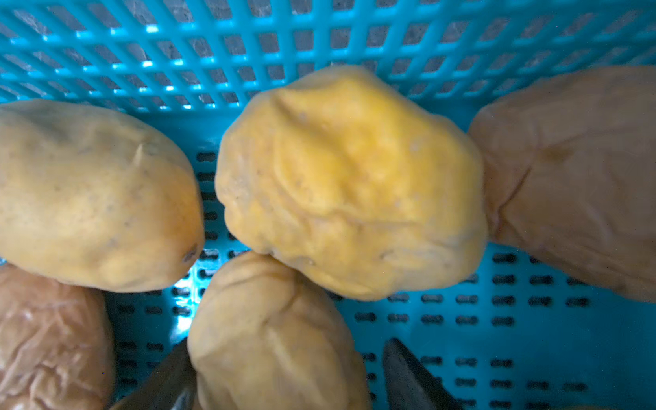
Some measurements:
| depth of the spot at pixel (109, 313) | 0.120 meters |
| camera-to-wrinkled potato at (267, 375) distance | 0.069 meters |
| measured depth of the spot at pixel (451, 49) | 0.086 meters |
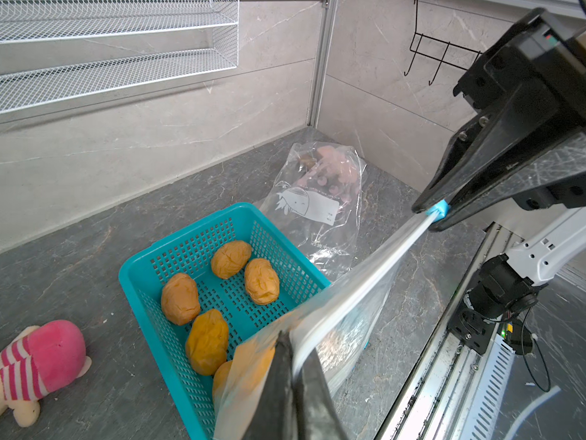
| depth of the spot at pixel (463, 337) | 0.499 meters |
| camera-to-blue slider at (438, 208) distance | 0.137 meters |
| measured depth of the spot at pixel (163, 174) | 0.718 meters |
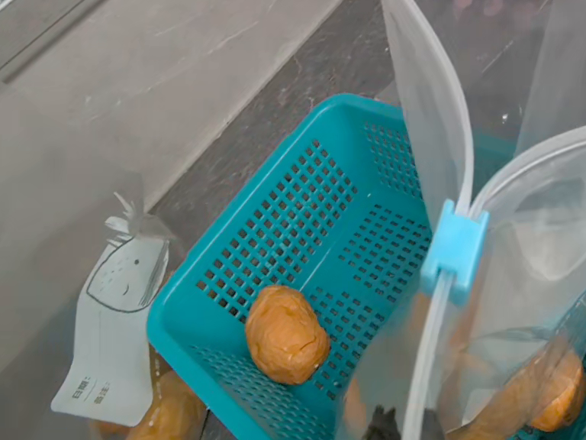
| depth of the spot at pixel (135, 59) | 0.691 meters |
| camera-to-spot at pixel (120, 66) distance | 0.684 meters |
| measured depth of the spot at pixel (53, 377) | 0.377 meters |
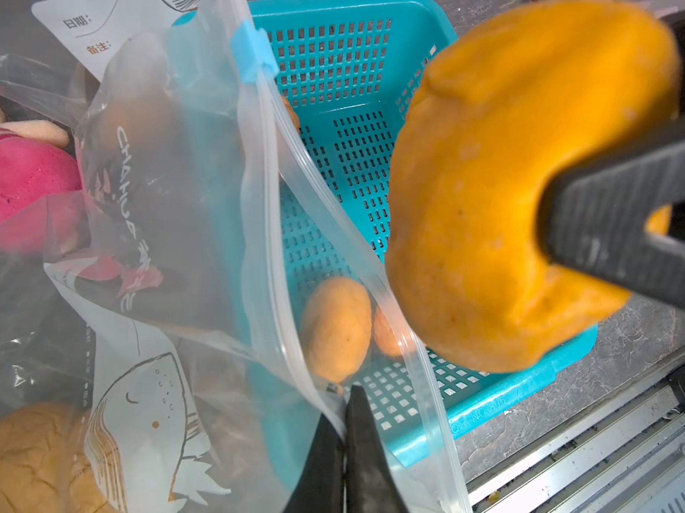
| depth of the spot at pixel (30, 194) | 0.231 meters |
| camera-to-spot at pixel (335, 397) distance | 0.090 meters |
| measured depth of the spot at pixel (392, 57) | 0.318 meters |
